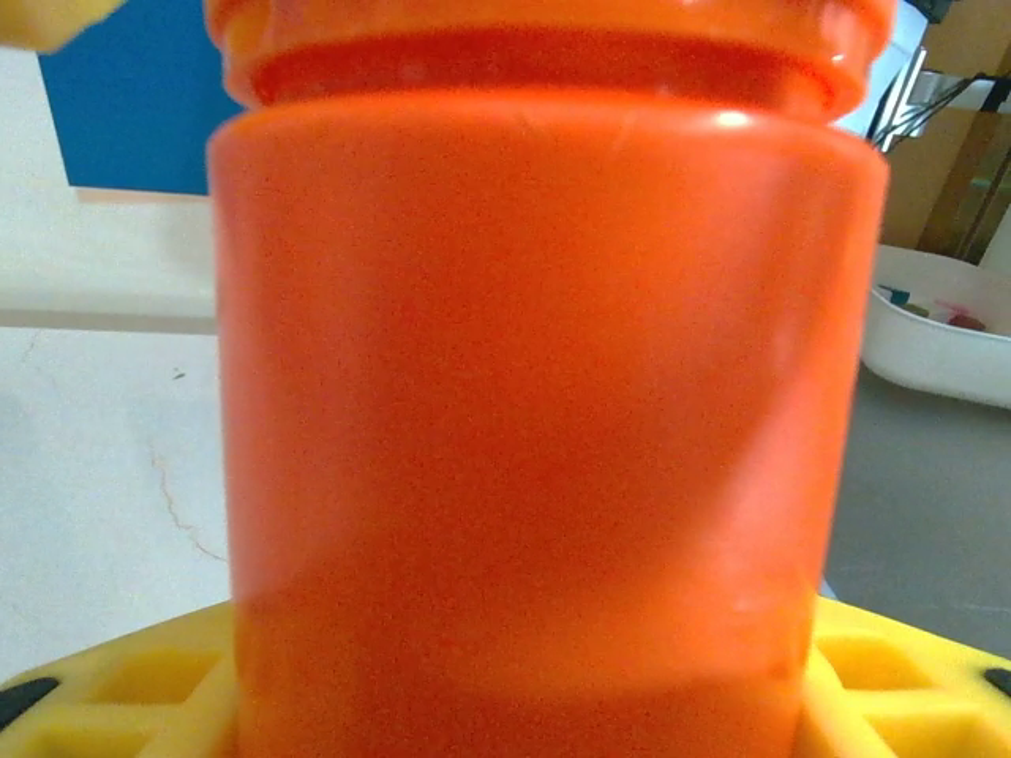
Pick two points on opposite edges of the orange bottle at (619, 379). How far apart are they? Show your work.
Actual size: about 5.6 cm
Opposite edges: (221, 379), (855, 379)
Size in pixels = 855 - 221 = 634 px
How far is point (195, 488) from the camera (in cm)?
44.1
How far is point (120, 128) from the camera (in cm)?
58.2
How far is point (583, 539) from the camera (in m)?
0.05
